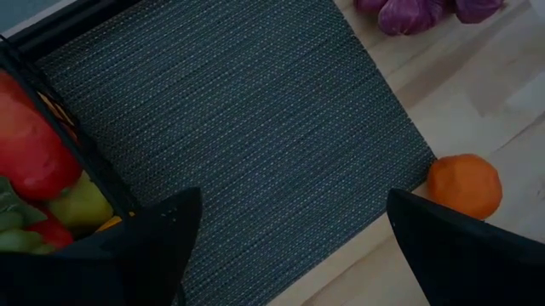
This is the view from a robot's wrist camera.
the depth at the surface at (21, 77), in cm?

17 cm

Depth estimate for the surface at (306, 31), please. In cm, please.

33 cm

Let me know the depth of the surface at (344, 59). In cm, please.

33 cm

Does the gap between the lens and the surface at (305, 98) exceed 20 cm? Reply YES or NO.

YES

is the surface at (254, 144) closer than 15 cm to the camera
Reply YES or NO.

NO

